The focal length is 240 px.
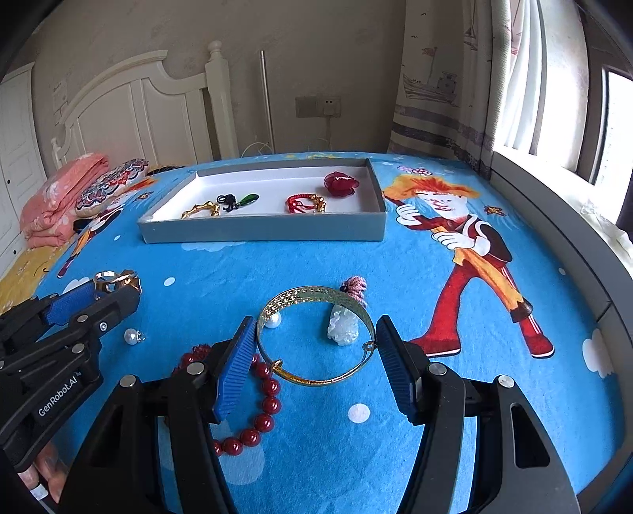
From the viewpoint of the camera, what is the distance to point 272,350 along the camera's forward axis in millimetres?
157

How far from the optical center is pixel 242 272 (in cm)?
21.6

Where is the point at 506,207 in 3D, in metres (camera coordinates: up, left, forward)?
(0.086, -0.301, 0.297)

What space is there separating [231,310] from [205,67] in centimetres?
99.7

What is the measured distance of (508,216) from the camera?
10.93 inches

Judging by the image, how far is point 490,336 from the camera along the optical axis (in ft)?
0.483

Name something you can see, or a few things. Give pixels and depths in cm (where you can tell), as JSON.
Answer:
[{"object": "white pendant", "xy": [343, 326], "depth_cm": 15.6}, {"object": "red bead bracelet", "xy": [267, 401]}, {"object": "gold bangle", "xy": [317, 336]}]

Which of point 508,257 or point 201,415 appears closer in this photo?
point 201,415

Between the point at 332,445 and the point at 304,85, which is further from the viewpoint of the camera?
the point at 304,85

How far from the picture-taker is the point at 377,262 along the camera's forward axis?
0.217m

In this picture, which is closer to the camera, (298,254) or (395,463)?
(395,463)

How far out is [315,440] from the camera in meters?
0.110

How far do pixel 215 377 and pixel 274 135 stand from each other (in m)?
1.024

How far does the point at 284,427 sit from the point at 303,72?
1034 mm

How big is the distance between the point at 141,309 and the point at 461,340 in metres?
0.274

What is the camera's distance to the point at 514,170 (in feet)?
0.944

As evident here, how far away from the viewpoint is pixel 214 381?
0.229ft

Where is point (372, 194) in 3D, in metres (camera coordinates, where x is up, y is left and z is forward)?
(0.084, -0.069, 0.294)
